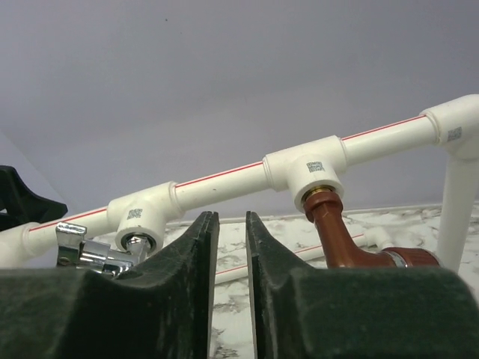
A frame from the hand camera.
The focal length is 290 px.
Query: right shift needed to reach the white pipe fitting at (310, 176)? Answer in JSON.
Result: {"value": true}
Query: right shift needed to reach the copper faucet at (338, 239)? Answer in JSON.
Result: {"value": true}
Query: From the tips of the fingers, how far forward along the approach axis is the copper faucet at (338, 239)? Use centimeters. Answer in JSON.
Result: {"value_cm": 0.7}
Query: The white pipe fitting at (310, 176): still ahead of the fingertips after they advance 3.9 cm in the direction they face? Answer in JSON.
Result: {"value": true}
